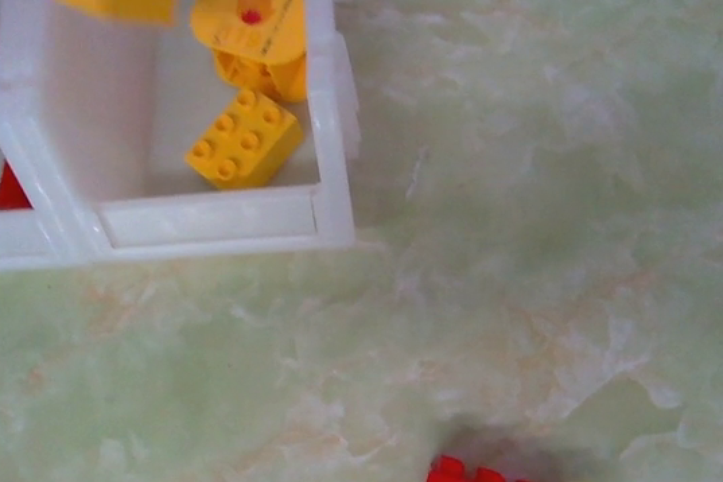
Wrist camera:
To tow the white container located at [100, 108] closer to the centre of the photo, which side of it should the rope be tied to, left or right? Right.
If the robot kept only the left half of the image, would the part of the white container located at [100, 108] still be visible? Yes.
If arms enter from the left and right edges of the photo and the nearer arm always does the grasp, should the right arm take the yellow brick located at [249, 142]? No.
